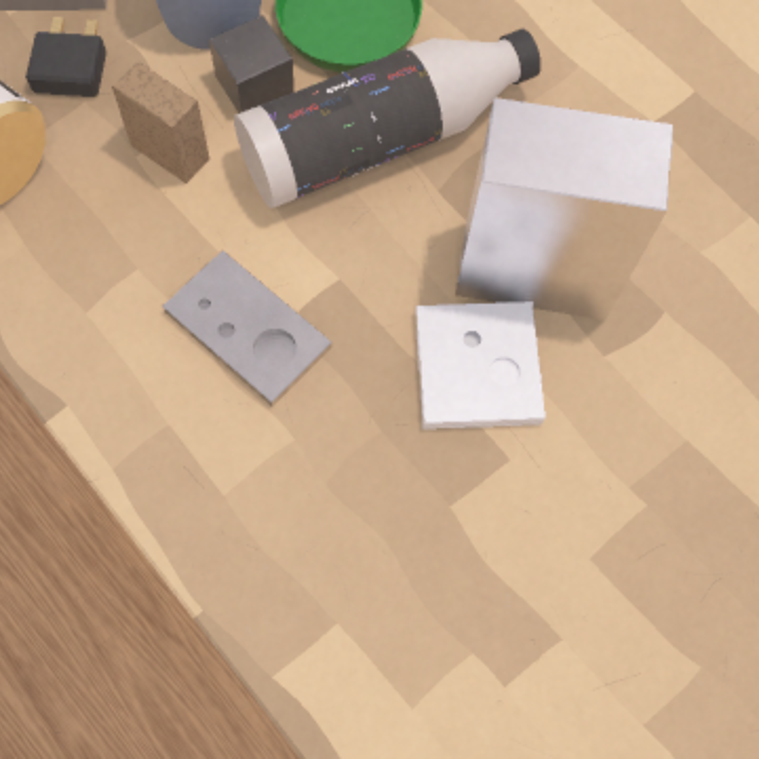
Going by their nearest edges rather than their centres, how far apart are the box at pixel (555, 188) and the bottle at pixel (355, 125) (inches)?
2 in.
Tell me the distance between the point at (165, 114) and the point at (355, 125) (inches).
4 in.
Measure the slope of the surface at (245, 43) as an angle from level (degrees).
0°.
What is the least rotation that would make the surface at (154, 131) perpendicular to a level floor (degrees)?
0°.
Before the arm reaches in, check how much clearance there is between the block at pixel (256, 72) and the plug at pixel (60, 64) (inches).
3 in.
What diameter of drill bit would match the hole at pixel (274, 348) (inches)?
1 in.
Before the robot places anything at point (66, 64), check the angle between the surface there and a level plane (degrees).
0°.
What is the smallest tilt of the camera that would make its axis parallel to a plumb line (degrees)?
21°.
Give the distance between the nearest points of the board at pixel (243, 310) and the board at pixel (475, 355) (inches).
2 in.
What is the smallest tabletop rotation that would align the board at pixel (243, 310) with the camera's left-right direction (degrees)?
42°.
